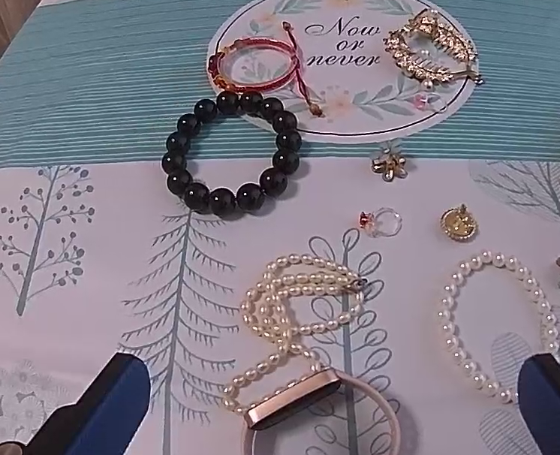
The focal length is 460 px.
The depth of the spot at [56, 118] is 316 mm.
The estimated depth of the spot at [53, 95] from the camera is 333 mm.
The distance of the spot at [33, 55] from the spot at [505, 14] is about 436 mm.
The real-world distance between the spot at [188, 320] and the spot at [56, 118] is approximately 202 mm.
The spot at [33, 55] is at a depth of 371 mm.
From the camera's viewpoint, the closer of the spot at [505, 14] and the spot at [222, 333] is the spot at [222, 333].
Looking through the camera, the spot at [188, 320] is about 224 mm away.
